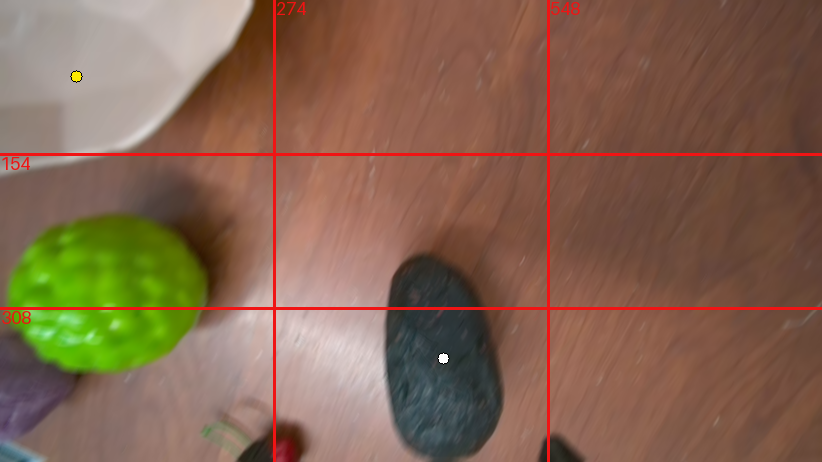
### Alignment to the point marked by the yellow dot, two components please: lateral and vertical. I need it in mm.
173 mm left and 91 mm up

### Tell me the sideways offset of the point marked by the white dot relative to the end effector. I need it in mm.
16 mm right

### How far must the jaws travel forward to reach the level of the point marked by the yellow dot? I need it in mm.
142 mm

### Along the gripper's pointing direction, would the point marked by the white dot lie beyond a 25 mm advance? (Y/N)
Y

